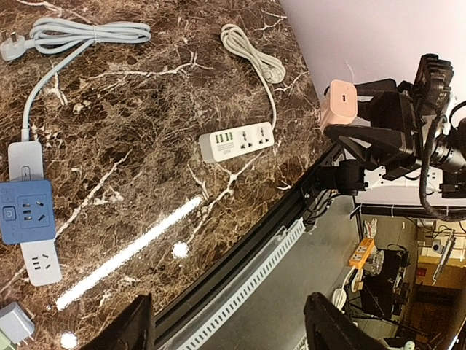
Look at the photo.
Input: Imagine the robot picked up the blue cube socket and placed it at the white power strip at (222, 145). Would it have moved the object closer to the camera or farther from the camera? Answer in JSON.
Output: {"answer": "farther"}
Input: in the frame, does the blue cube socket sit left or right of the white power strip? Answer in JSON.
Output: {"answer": "left"}
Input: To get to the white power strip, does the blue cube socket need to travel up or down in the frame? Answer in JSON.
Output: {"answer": "up"}
